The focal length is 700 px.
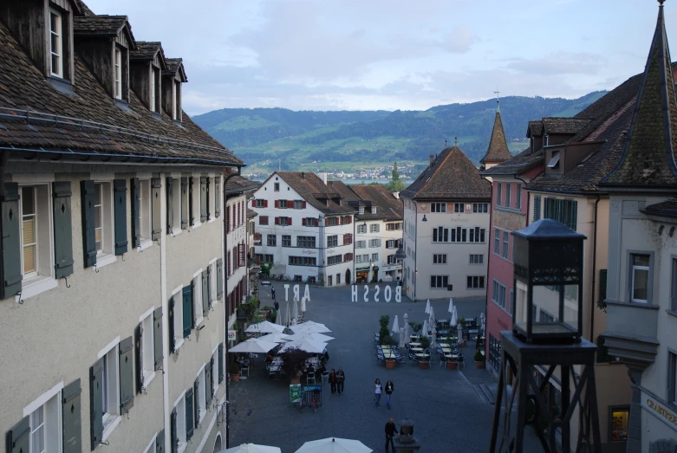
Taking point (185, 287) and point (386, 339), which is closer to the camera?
point (185, 287)

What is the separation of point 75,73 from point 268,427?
17400 millimetres

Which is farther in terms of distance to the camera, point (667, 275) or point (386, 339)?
point (386, 339)

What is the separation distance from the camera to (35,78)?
8.56 metres

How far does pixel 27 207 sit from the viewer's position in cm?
779

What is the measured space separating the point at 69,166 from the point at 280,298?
5444 centimetres

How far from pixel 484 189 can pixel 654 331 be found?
4557cm

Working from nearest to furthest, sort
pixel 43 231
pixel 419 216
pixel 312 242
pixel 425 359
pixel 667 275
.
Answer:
pixel 43 231 → pixel 667 275 → pixel 425 359 → pixel 419 216 → pixel 312 242

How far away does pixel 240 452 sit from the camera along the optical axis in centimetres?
1714

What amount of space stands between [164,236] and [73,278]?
17.5 ft

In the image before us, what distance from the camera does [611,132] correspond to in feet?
80.7

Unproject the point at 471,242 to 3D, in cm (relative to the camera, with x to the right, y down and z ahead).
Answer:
(1139, 134, 6006)

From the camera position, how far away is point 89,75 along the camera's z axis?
470 inches

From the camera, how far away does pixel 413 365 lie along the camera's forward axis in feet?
119

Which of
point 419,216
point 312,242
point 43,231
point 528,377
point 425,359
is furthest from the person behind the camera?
point 312,242

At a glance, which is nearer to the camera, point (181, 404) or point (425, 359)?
point (181, 404)

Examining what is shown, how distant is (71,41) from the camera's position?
383 inches

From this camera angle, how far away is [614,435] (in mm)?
21688

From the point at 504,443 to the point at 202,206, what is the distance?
1289 cm

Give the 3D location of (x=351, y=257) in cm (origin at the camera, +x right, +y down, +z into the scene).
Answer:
(146, 349, 7831)

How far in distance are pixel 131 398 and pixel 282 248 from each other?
64238mm

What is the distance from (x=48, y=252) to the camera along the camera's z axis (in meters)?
8.08

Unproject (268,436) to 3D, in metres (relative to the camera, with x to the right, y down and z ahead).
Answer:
(-2.45, 7.32, 24.41)
